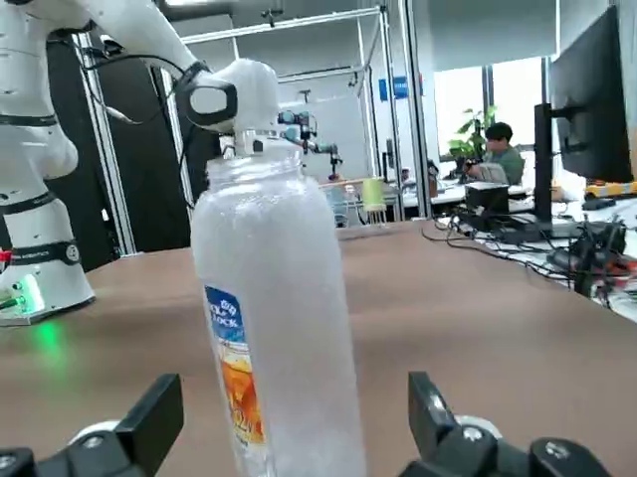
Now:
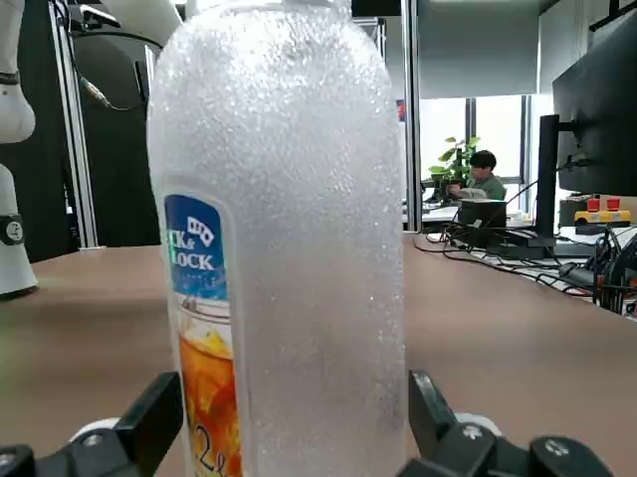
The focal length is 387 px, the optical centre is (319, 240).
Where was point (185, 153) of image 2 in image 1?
[216, 269]
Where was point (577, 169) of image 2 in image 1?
[572, 153]
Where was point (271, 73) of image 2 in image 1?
[256, 228]
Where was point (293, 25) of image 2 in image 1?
[266, 199]
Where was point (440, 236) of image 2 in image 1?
[449, 220]
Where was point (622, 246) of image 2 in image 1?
[595, 235]
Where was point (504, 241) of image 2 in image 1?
[503, 227]
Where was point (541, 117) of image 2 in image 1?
[536, 106]
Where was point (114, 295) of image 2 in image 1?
[160, 301]
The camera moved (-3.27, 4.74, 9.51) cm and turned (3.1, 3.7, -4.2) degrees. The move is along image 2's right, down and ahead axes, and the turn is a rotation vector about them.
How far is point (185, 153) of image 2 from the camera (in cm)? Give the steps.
In image 1: (216, 269)
Lens distortion: small
With the camera's turn undone = (216, 269) rotated by (-3.1, -3.7, 4.2) degrees = (185, 282)
Parallax in y = 282 − 153 = 129 px
Pixels from centre = 282 − 240 = 42 px
Depth = (focal length × move down − pixels from centre × move ahead) / parallax = (387 × 4.74 − 42 × 9.51) / 129 = (1834.38 − 399.42) / 129 = 1434.96 / 129 = 11.1 cm
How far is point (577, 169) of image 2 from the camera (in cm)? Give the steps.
In image 1: (572, 153)
Lens distortion: small
With the camera's turn undone = (572, 153) rotated by (-3.1, -3.7, 4.2) degrees = (540, 195)
Parallax in x = 540 − 577 = -37 px
Pixels from centre = 540 − 319 = 221 px
Depth = (focal length × move right − pixels from centre × move ahead) / parallax = (387 × (-3.27) − 221 × 9.51) / (-37) = (-1265.49 − 2101.71) / (-37) = -3367.2 / (-37) = 91.0 cm
